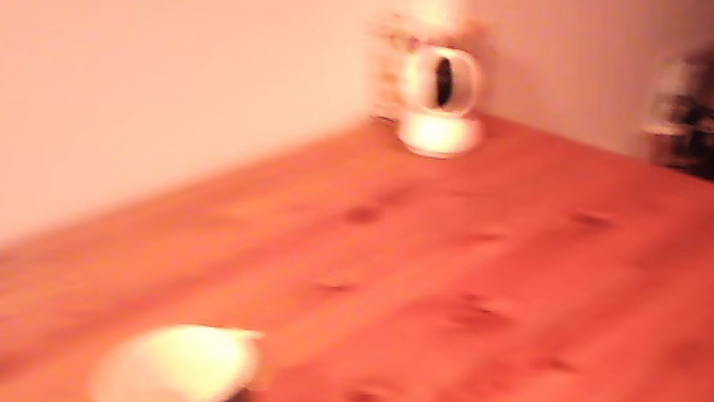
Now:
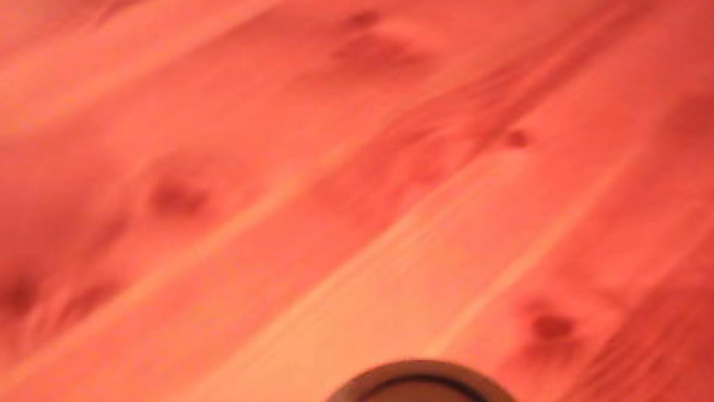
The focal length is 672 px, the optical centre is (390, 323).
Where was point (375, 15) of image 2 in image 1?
[484, 297]
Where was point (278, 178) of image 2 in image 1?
[419, 389]
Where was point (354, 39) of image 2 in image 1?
[466, 311]
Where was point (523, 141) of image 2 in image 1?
[566, 367]
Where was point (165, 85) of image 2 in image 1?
[359, 340]
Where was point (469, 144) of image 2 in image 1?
[531, 370]
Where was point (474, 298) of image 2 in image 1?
out of view
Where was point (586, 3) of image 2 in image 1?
[614, 284]
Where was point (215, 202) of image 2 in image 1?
[385, 401]
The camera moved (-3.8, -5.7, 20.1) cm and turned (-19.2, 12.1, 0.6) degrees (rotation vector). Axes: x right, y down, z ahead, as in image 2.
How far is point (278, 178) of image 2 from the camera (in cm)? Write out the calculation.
Match in image 1: (419, 389)
Lens distortion: small
With the camera's turn undone = (419, 389) rotated by (19.2, -12.1, -0.6) degrees = (273, 159)
Shift in y = 159 - 178 = -19 px
Pixels from centre = 159 - 323 = -164 px
Depth = (focal length · move down - pixels from centre · move ahead) / shift = (672 · (-5.7) - (-164) · 20.1) / (-19) = (-3830.4 - (-3296.4)) / (-19) = -534 / (-19) = 28.1 cm
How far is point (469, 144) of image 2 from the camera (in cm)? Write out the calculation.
Match in image 1: (531, 370)
Lens distortion: small
With the camera's turn undone = (531, 370) rotated by (19.2, -12.1, -0.6) degrees = (387, 140)
Shift in x = 387 - 469 = -82 px
Pixels from centre = 387 - 390 = -3 px
Depth = (focal length · move right - pixels from centre · move ahead) / shift = (672 · (-3.8) - (-3) · 20.1) / (-82) = (-2553.6 - (-60.3)) / (-82) = -2493.3 / (-82) = 30.4 cm
